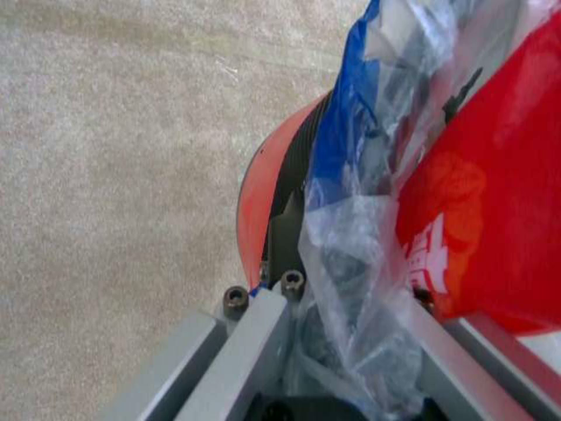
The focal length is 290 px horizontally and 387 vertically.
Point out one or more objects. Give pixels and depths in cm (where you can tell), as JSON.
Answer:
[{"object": "red wrapper", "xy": [497, 199], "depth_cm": 8.0}, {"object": "red bin wall", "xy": [254, 216]}]

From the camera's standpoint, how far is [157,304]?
45.1 cm

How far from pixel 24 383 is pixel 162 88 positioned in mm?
404

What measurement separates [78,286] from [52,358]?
75 mm

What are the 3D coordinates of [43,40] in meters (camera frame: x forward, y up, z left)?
(0.479, 0.216, 0.400)

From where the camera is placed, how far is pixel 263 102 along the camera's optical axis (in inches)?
25.56

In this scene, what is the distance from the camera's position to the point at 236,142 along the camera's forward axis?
59.2 cm

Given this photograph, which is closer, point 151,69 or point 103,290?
point 103,290

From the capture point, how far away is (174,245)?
0.486 m

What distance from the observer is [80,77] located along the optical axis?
0.491 meters

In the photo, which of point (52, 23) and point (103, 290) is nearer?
point (103, 290)

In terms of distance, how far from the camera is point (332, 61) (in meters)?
0.792

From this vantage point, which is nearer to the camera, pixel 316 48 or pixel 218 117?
pixel 218 117

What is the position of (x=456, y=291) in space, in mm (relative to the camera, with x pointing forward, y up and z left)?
(89, -19, -55)

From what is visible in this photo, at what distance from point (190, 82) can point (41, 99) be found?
247 mm

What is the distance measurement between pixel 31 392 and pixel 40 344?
4.3 centimetres

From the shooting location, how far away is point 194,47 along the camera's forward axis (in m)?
0.608

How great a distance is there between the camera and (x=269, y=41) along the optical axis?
709mm
